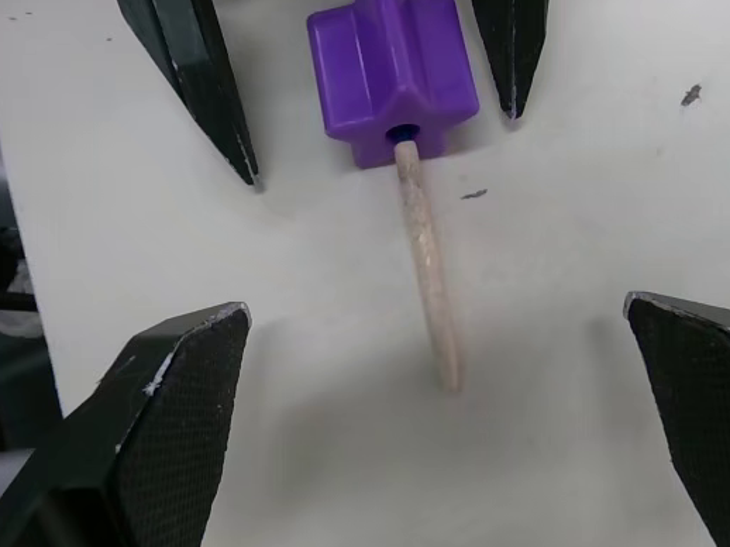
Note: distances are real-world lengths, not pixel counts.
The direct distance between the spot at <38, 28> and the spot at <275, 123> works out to 2.7 inches.
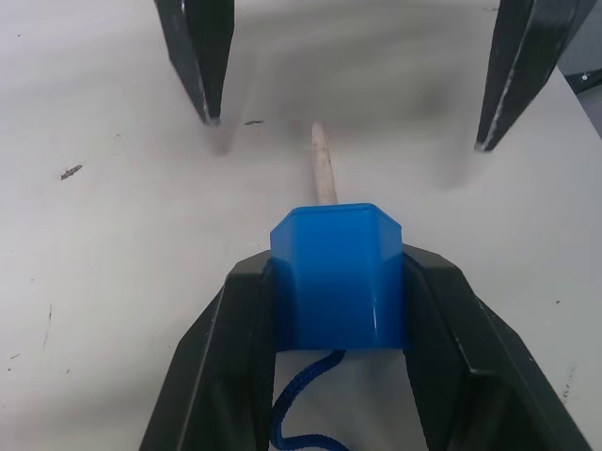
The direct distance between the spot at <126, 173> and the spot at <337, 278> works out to 3.5 inches.
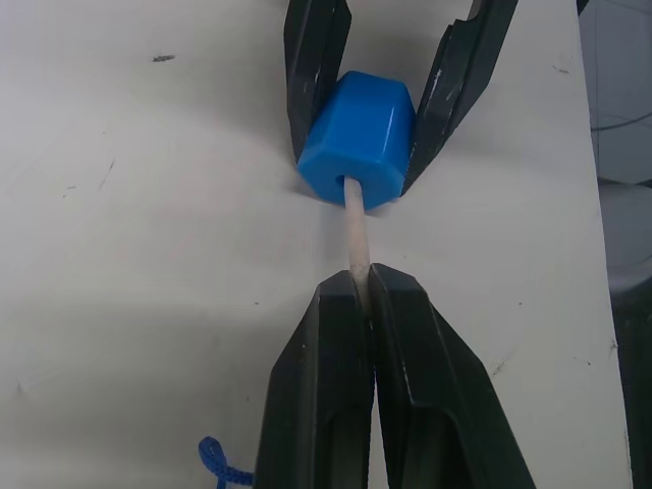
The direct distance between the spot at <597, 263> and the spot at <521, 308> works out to 1.3 inches.
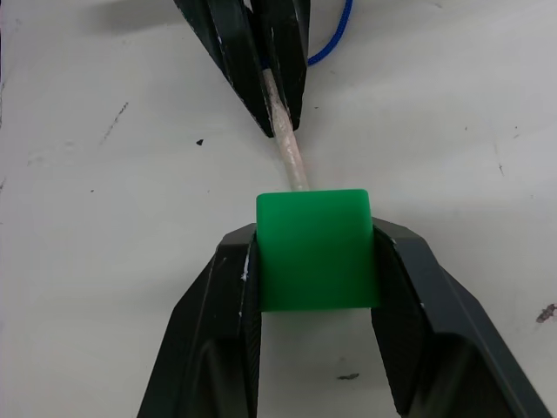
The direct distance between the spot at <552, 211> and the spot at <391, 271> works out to 2.7 inches.
